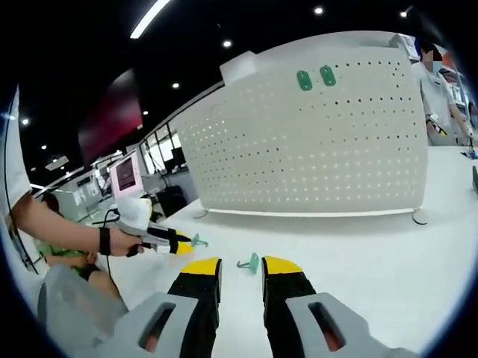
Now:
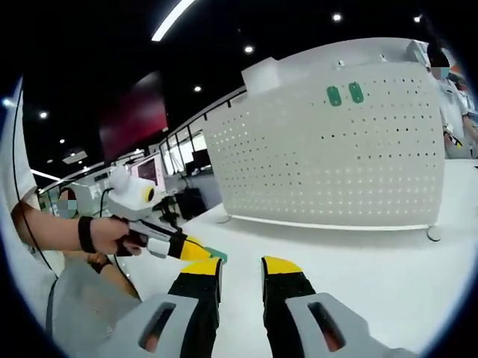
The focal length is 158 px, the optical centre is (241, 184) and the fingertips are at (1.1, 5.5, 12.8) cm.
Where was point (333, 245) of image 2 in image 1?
[313, 233]
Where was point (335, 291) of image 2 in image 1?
[324, 283]
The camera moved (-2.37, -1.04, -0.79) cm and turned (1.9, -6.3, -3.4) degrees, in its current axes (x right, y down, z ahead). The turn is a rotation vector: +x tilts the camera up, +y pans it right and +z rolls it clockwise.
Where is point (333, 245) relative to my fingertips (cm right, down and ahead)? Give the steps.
Same point in image 1: (313, 233)
Lens distortion: too large to triangulate
Depth by eye ≈ 29.3 cm
Right of the camera ≈ 20.7 cm
Down from the camera ≈ 13.8 cm
Offset = (right, down, depth) - fingertips = (20.7, 13.8, 29.3) - (1.1, 5.5, 12.8) = (19.6, 8.3, 16.5) cm
Between the fingers? no
